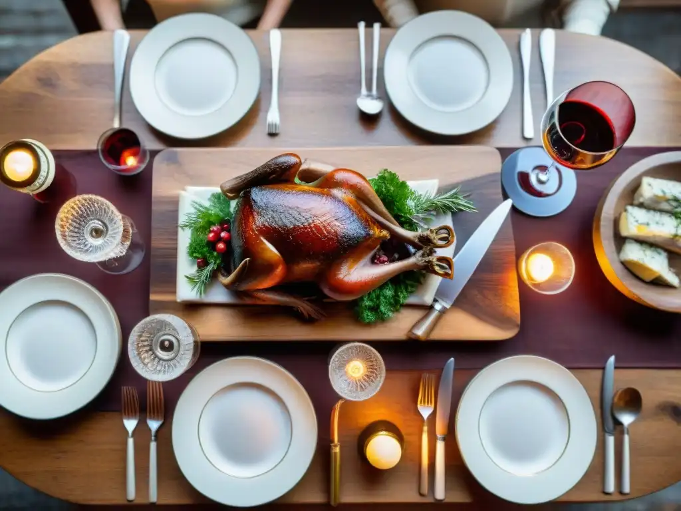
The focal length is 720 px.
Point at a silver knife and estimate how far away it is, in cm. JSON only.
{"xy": [443, 425], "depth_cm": 116.3}
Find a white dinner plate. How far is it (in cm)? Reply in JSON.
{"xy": [527, 429], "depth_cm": 117.2}
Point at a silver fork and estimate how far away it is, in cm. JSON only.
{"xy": [425, 413], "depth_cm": 117.4}
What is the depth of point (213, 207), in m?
1.172
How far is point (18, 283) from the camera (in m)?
1.172
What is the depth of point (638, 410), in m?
1.164
